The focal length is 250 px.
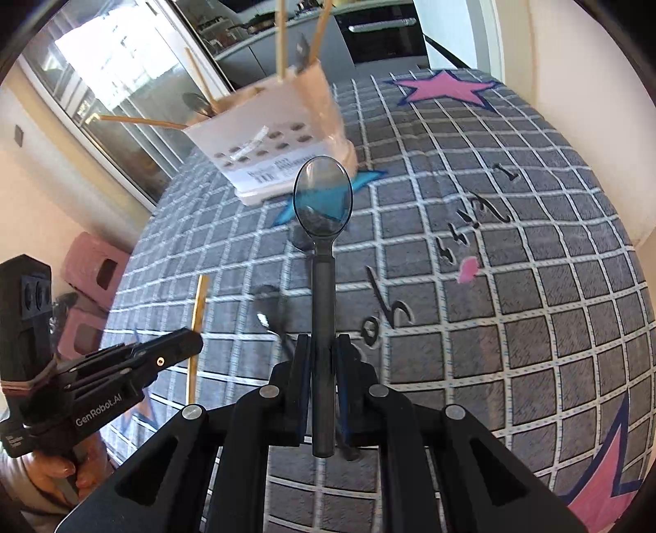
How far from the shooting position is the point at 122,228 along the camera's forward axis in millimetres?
985

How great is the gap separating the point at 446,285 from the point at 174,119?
0.890m

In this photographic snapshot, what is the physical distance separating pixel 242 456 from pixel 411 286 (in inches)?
6.40

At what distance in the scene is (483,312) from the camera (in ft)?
0.494

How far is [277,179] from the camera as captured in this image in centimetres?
26.5

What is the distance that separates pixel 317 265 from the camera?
135 mm

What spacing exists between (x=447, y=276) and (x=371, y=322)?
6.8cm

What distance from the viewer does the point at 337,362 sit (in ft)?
0.337

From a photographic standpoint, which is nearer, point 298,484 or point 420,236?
point 298,484

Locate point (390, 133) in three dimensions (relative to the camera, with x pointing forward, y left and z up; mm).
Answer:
(282, -91, 193)

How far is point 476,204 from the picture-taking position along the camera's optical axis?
0.189 m

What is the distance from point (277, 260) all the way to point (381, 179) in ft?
0.450

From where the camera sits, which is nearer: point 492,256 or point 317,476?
point 317,476

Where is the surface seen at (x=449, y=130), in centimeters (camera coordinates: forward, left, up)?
(25.0, -16.3, 19.1)

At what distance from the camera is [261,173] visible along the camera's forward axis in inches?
10.15

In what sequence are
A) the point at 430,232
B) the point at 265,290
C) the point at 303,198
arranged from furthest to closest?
the point at 265,290
the point at 430,232
the point at 303,198

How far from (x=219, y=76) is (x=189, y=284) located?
0.529 meters

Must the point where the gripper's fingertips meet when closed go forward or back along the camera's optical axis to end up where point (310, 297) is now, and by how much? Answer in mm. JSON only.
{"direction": "forward", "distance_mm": 80}

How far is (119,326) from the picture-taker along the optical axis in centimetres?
31.9

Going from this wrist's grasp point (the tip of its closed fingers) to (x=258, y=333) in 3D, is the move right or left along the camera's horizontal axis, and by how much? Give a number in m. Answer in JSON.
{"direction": "left", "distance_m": 0.056}

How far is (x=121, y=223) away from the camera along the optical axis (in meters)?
0.943

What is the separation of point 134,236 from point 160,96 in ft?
2.673

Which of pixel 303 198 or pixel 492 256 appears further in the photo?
pixel 492 256

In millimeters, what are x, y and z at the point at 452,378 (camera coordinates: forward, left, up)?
(140, -86, -64)

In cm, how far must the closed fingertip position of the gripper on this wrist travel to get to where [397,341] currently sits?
6.4

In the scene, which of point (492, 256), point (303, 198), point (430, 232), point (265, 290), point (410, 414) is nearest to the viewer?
point (410, 414)

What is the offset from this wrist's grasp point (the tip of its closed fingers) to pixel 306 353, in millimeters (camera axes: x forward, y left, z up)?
(-27, 7, 6)
